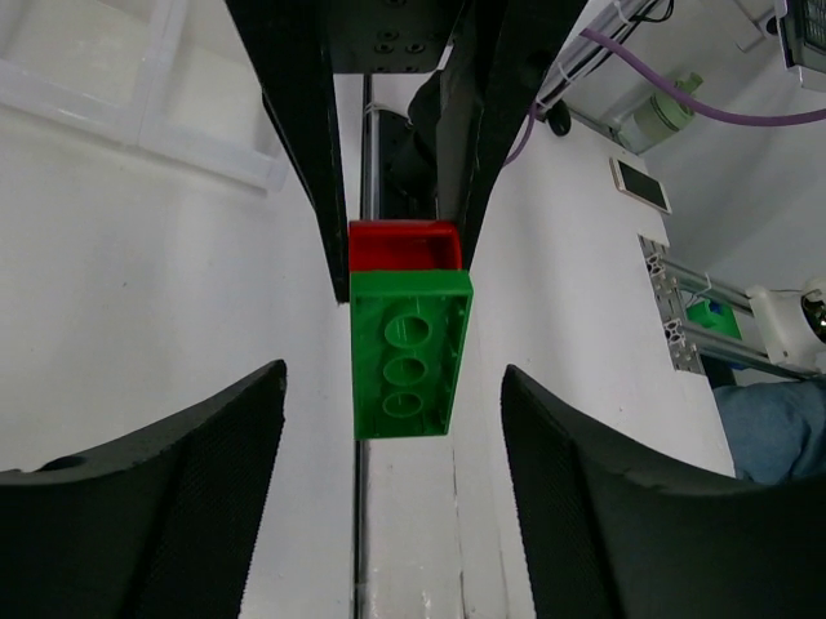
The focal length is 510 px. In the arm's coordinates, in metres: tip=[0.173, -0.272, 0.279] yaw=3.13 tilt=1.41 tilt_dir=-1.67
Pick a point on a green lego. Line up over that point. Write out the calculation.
Green lego: at (408, 315)
Going straight down, the gripper lands at: (391, 372)
Error right in the picture: about -0.008 m (measured parallel to the ground, though from here the point appears right of the landing spot)
Error up in the picture: about 0.006 m
Picture right, in the arm's axes = (cos(yaw), sin(yaw)) = (cos(3.13), sin(3.13)) = (-1.000, 0.012)
Picture up, in the arm's axes = (-sin(yaw), cos(yaw)) = (-0.012, -1.000)
Move = error right * picture right + error up * picture up = -0.008 * (-1.000, 0.012) + 0.006 * (-0.012, -1.000) = (0.008, -0.006) m
New position = tip + move = (0.173, -0.272) + (0.008, -0.006) = (0.181, -0.278) m
Length of the move = sqrt(0.008^2 + (-0.006)^2) = 0.010 m
Lined up before the move (within 0.02 m)? 0.010 < 0.02, so yes
